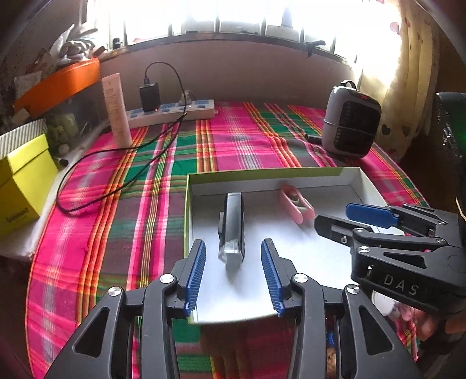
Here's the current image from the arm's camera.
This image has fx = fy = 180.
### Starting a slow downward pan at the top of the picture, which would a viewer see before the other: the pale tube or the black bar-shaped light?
the pale tube

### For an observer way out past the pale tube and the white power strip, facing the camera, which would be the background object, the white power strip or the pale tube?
the pale tube

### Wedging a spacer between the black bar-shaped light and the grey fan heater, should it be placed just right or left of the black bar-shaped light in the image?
right

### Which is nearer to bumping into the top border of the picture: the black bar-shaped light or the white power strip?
the white power strip

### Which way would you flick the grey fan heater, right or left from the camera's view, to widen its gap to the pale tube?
right

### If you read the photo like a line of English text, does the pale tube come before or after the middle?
before

